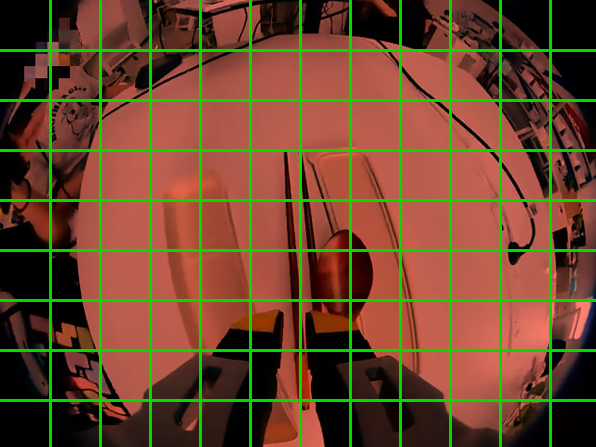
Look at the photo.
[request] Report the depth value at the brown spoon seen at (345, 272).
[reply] About 0.126 m
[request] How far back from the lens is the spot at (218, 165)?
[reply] About 0.167 m
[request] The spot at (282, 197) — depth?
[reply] About 0.161 m
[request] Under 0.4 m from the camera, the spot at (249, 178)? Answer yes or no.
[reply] Yes
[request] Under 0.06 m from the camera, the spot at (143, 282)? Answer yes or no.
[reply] No
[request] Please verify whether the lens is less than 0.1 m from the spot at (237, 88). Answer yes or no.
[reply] No
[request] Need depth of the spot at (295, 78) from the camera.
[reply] About 0.208 m
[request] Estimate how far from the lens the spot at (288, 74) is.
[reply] About 0.210 m
